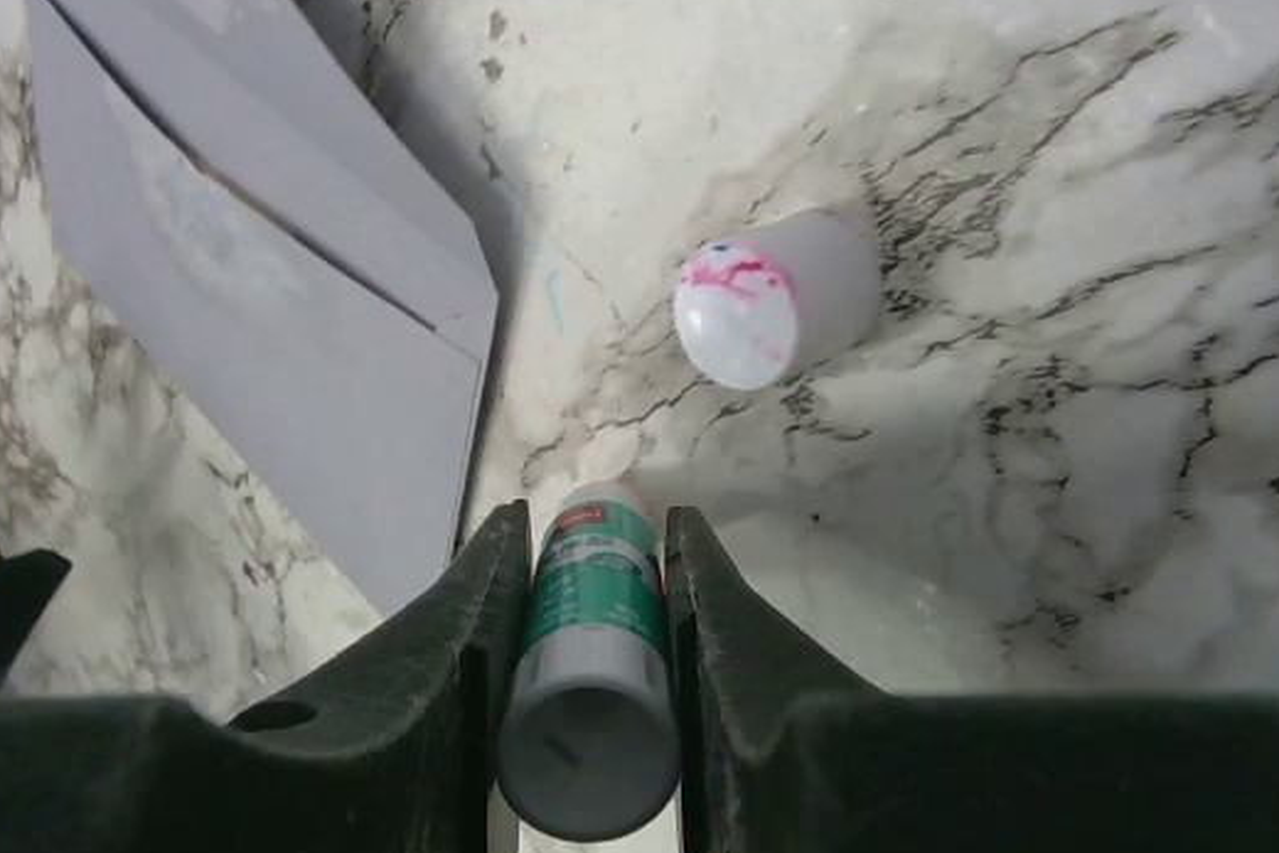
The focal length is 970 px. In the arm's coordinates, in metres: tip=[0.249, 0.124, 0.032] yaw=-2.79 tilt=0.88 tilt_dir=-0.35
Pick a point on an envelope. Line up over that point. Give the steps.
Envelope: at (234, 200)
Spot straight below the gripper: (611, 531)
Error right in the picture ≈ -0.140 m
Error up in the picture ≈ 0.040 m
Picture right, in the arm's axes = (cos(yaw), sin(yaw)) = (cos(-2.79), sin(-2.79)) = (-0.939, -0.344)
Picture up, in the arm's axes = (-sin(yaw), cos(yaw)) = (0.344, -0.939)
Move = error right · picture right + error up · picture up = -0.140 · (-0.939, -0.344) + 0.040 · (0.344, -0.939) = (0.145, 0.011) m
New position = tip + move = (0.249, 0.124) + (0.145, 0.011) = (0.394, 0.135) m
Length of the move = √(0.145² + 0.011²) = 0.145 m
Lined up to begin with (within 0.02 m)? 0.145 ≥ 0.02, so no
